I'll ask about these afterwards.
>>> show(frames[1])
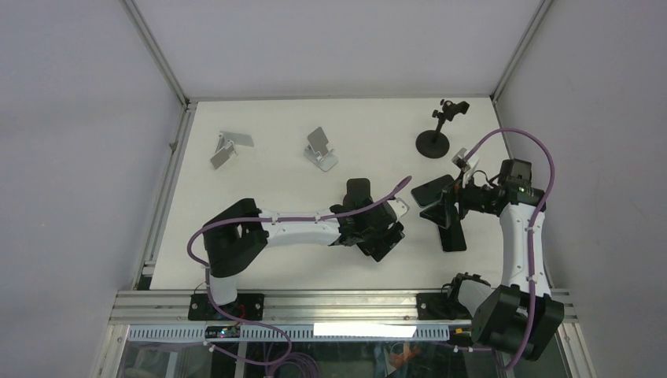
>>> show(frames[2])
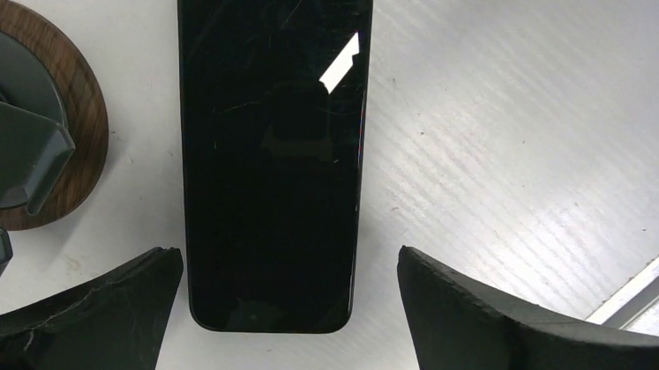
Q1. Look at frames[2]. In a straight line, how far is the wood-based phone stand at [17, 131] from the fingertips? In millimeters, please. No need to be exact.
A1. 95 millimeters

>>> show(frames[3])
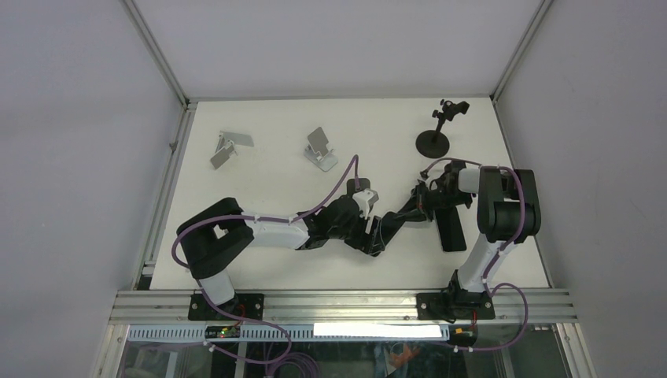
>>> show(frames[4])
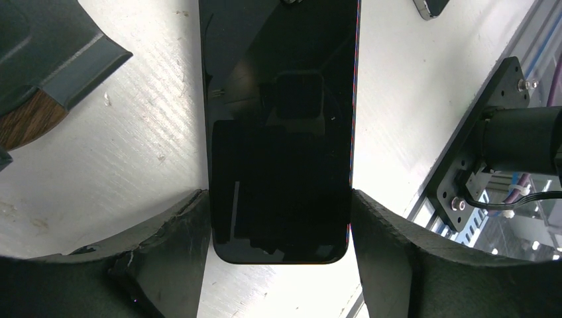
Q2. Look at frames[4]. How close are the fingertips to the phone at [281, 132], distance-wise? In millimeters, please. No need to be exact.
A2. 33 millimeters

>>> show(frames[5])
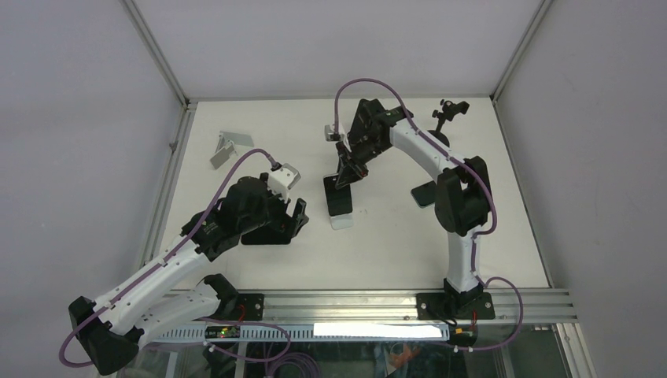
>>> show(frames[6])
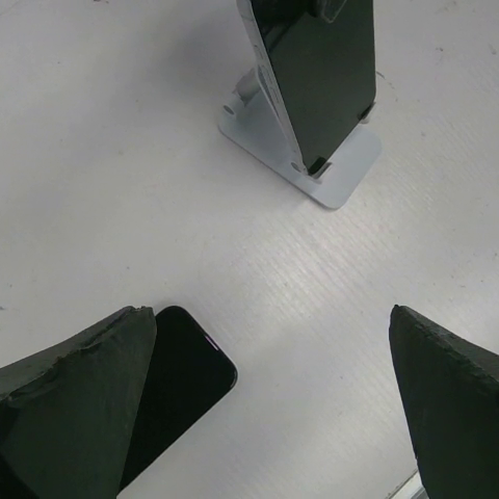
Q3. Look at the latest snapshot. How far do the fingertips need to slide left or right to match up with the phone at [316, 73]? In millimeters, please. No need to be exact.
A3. 21 millimeters right

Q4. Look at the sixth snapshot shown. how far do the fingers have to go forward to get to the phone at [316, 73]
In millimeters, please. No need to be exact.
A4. 125 millimeters

